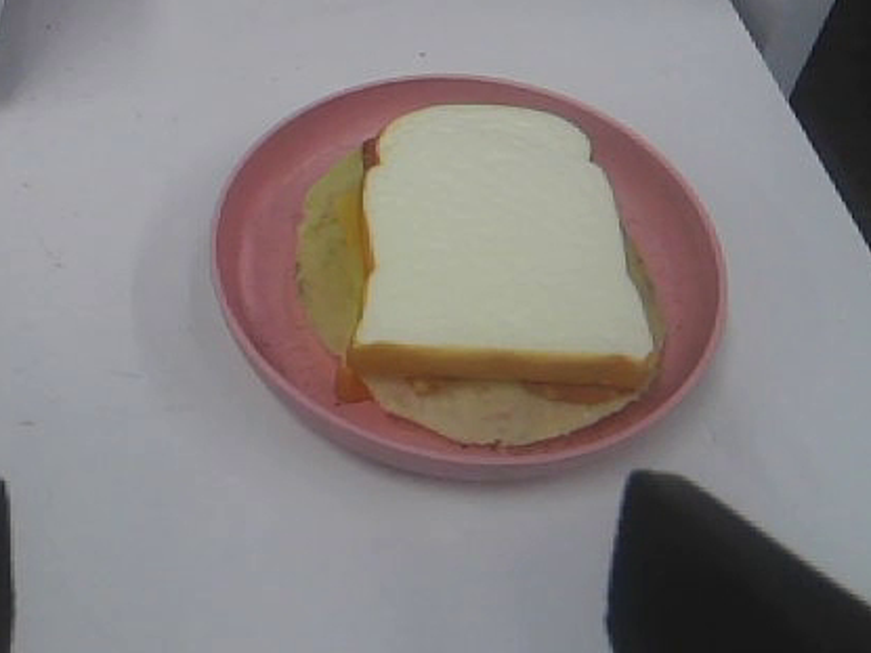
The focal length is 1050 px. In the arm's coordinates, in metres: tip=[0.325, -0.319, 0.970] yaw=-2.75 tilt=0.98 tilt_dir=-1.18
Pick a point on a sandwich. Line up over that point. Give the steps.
Sandwich: pixel (494, 244)
Where the gripper would land: below the image
Offset right in the image ≈ 0.077 m
Offset up in the image ≈ 0.197 m
Image right, in the arm's axes = (cos(yaw), sin(yaw)) = (cos(-2.75), sin(-2.75)) = (-0.924, -0.382)
Image up, in the arm's axes = (-sin(yaw), cos(yaw)) = (0.382, -0.924)
Move = offset right * image right + offset up * image up = 0.077 * (-0.924, -0.382) + 0.197 * (0.382, -0.924) = (0.004, -0.211) m
New position = tip + move = (0.325, -0.319) + (0.004, -0.211) = (0.329, -0.530) m
Length of the move = sqrt(0.004^2 + (-0.211)^2) = 0.211 m
Already lined up (within 0.02 m)? 0.211 >= 0.02, so no
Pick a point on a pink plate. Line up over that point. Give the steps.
Pink plate: pixel (261, 267)
Where the gripper would land: below the image
Offset right in the image ≈ -0.014 m
Offset up in the image ≈ 0.218 m
Image right, in the arm's axes = (cos(yaw), sin(yaw)) = (cos(-2.75), sin(-2.75)) = (-0.924, -0.382)
Image up, in the arm's axes = (-sin(yaw), cos(yaw)) = (0.382, -0.924)
Move = offset right * image right + offset up * image up = -0.014 * (-0.924, -0.382) + 0.218 * (0.382, -0.924) = (0.096, -0.196) m
New position = tip + move = (0.325, -0.319) + (0.096, -0.196) = (0.421, -0.515) m
Length of the move = sqrt(0.096^2 + (-0.196)^2) = 0.218 m
Already lined up (within 0.02 m)? 0.218 >= 0.02, so no
